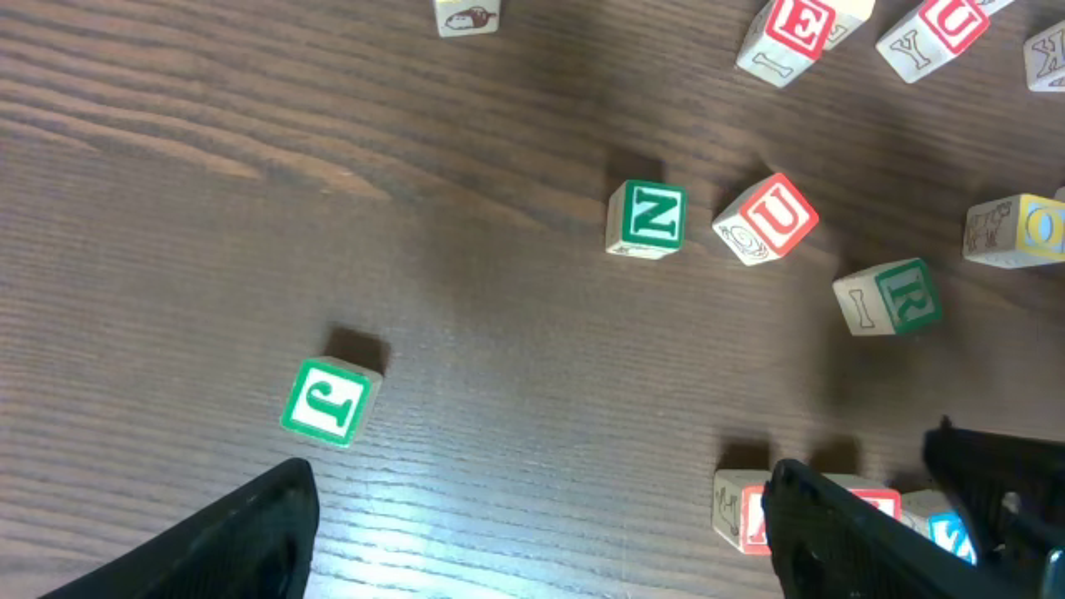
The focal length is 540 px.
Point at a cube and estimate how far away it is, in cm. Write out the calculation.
Location: (886, 297)
Endpoints: (876, 266), (899, 334)
Apparent size = √((899 − 876)² + (334 − 266)²) = 72 px
Actual size ≈ 3.4 cm
Distance = focal length × actual size / apparent size = 540 × 3.4 / 72 = 25.5 cm
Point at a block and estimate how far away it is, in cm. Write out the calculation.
Location: (767, 222)
Endpoints: (734, 250), (799, 193)
Apparent size = √((799 − 734)² + (250 − 193)²) = 86 px
Actual size ≈ 3.9 cm
Distance = focal length × actual size / apparent size = 540 × 3.9 / 86 = 24.5 cm
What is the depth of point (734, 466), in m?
0.27
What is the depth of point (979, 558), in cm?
20.3
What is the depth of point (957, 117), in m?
0.30
